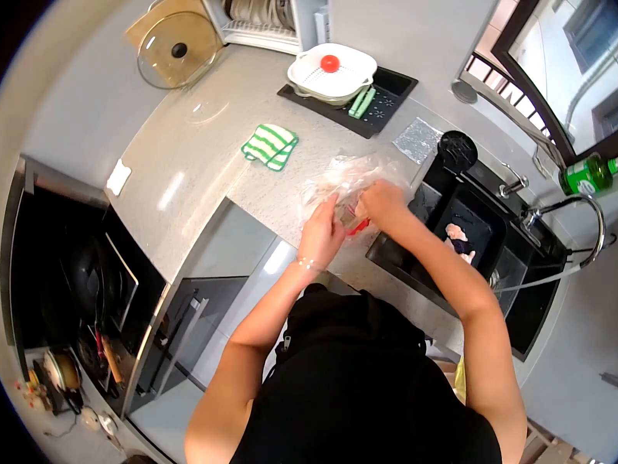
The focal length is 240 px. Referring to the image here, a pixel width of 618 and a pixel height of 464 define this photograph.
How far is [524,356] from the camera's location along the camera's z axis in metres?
0.452

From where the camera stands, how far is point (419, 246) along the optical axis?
1.154ft

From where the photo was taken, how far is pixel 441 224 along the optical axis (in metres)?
0.669

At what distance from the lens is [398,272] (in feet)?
1.830

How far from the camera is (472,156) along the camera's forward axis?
0.552 metres

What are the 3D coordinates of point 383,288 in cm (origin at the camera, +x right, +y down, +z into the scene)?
(17.6, 13.7, 54.2)

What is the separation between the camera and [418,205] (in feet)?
2.554

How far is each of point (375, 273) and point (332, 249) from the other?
214 millimetres

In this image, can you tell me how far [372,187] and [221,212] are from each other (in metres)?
0.450

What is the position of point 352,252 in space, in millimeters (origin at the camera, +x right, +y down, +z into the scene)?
(107, 50, 583)

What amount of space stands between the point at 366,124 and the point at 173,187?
0.614m

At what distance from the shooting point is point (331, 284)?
1.344 m

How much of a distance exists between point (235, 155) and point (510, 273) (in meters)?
1.099

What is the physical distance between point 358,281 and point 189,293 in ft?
2.061

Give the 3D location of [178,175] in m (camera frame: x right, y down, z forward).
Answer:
(-0.416, -0.175, 0.659)

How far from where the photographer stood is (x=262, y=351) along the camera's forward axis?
14.53 inches

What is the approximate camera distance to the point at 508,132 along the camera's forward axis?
0.457 m
